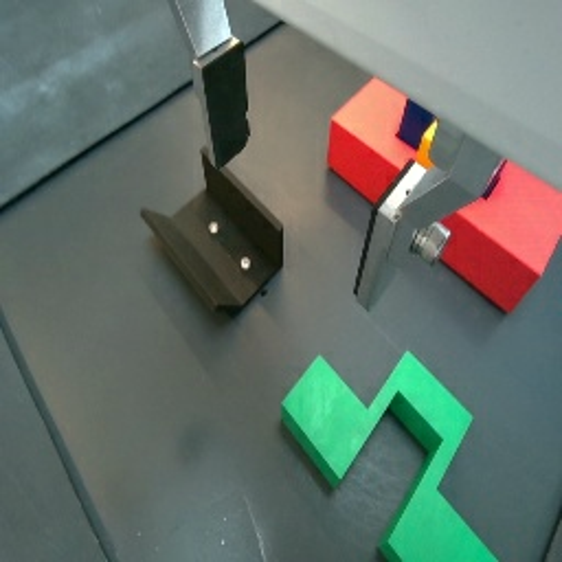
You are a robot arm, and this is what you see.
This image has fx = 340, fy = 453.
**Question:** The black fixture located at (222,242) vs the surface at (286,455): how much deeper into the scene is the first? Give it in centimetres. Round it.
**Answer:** The depth gap between the surface at (286,455) and the farther black fixture located at (222,242) is 8 cm.

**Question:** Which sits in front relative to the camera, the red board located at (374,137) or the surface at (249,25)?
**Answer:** Looking at the red board located at (374,137) and the surface at (249,25), the camera sits closer to the red board located at (374,137).

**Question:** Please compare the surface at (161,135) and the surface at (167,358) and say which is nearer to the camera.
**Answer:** Comparing the surface at (161,135) and the surface at (167,358), the smaller distance from the camera belongs to the surface at (167,358).

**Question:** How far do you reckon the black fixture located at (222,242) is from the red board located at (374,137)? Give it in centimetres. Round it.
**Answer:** The real-world distance between the black fixture located at (222,242) and the red board located at (374,137) is approximately 18 cm.

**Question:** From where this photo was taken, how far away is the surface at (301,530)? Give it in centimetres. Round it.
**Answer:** The depth at the surface at (301,530) is 26 cm.

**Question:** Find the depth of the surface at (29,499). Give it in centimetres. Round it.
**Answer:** The depth of the surface at (29,499) is 24 cm.

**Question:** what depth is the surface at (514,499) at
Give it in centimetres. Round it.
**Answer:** The distance between the camera and the surface at (514,499) comes out to 27 cm.

